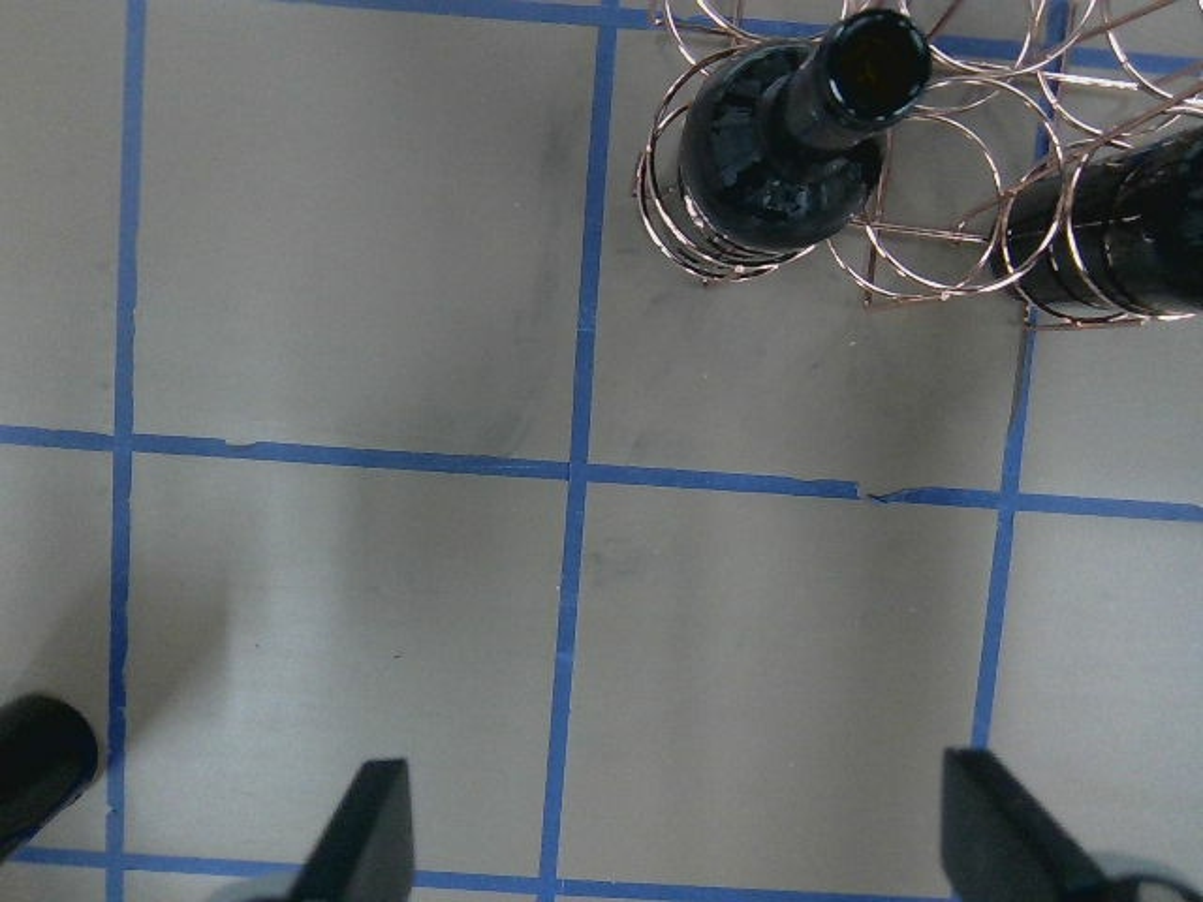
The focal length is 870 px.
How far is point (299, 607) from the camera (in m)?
0.476
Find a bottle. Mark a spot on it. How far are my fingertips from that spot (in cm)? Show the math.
Where the fingertips would meet: at (671, 772), depth ≈ 16.0 cm
Bottle: at (782, 145), depth ≈ 27.7 cm
Ahead = object depth − fingertip depth = 27.7 − 16.0 = 11.7 cm
Right of the fingertips ≈ 4.3 cm
Down from the fingertips ≈ -15.6 cm
Total distance = √(ahead² + right² + down²) = √(11.7² + 4.3² + (-15.6)²) = 20.0 cm
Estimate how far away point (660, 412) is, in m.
0.469
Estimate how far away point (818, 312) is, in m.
0.466
